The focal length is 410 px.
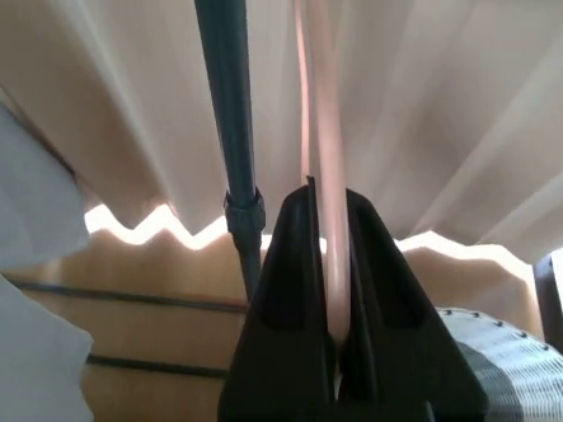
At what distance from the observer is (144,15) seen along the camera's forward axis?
43.6 centimetres

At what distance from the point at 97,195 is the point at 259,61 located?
0.542 meters

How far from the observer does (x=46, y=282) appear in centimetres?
100.8

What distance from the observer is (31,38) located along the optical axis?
467 mm

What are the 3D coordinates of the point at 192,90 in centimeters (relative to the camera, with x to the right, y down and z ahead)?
(-11.6, -15.8, 55.6)

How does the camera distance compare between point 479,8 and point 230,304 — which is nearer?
point 479,8

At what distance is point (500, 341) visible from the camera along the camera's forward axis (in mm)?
682

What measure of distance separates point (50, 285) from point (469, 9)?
3.352ft

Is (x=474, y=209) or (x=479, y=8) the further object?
(x=474, y=209)

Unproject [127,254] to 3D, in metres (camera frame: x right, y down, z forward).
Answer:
(-0.380, 0.110, 1.042)

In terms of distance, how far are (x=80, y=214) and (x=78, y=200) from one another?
0.093 ft

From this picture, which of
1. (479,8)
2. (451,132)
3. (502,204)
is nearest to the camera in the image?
(479,8)

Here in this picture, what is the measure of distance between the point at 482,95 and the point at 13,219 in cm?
69.2

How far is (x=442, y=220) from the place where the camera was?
1.045m

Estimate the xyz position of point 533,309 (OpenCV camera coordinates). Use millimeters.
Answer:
(675, 264, 1082)

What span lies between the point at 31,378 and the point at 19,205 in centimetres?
27.0

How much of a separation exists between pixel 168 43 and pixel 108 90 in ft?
0.420

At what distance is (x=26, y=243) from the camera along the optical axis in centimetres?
62.7

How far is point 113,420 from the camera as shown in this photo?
0.920 m

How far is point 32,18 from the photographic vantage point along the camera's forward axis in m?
0.444

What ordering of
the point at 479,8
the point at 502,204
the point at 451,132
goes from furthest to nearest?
the point at 502,204, the point at 451,132, the point at 479,8

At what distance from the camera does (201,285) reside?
102.4cm

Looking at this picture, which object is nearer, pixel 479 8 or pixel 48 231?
pixel 479 8
